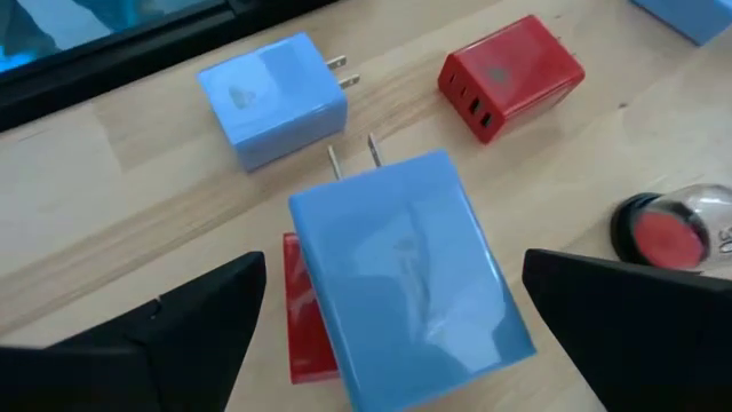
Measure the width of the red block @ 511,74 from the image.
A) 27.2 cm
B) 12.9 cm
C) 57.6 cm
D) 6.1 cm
D)
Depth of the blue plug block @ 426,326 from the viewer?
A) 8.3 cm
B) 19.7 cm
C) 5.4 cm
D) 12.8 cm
A)
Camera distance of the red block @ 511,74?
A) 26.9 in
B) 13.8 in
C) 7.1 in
C)
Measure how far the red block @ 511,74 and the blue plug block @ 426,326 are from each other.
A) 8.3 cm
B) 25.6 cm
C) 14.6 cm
C)
